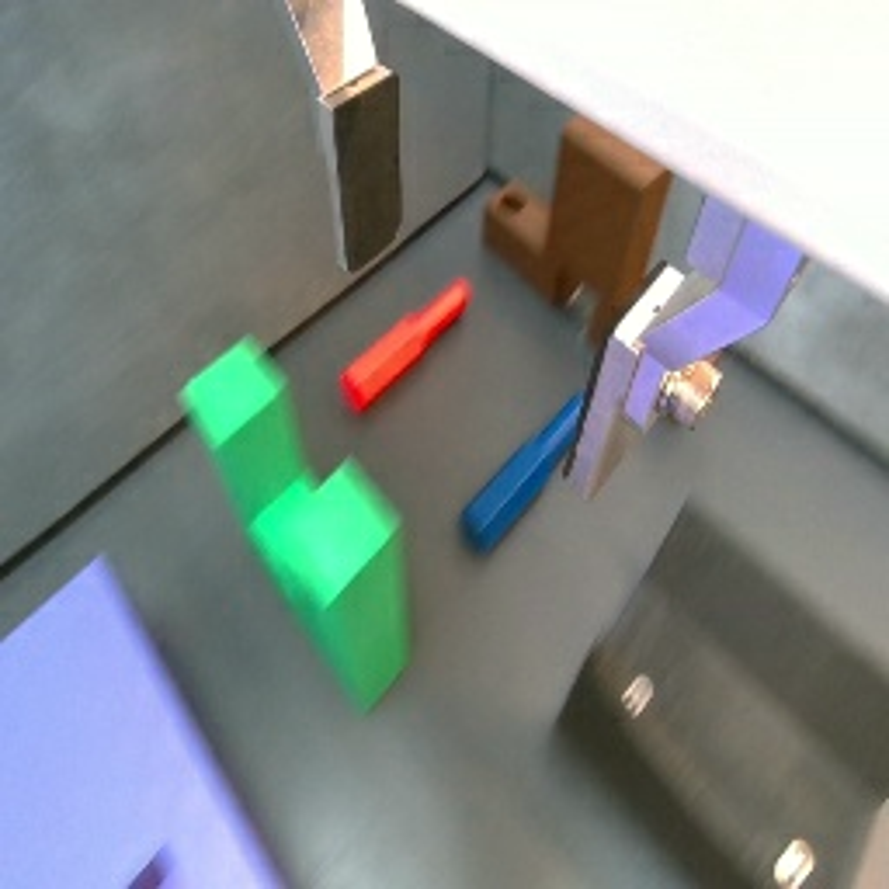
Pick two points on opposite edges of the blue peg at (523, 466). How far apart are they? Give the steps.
Physical size ≈ 2.4 cm
Edge pixels: (511, 455), (544, 485)
Size in pixels = sqrt((544 - 511)^2 + (485 - 455)^2) = 45 px
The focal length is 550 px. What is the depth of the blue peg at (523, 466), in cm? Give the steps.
Depth = focal length * physical size / size in pixels = 550 * 2.4 / 45 = 29.3 cm
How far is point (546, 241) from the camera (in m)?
0.362
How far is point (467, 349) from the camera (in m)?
0.372
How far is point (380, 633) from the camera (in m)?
0.228
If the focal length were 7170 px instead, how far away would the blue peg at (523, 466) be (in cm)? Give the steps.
Depth = focal length * physical size / size in pixels = 7170 * 2.4 / 45 = 382.4 cm
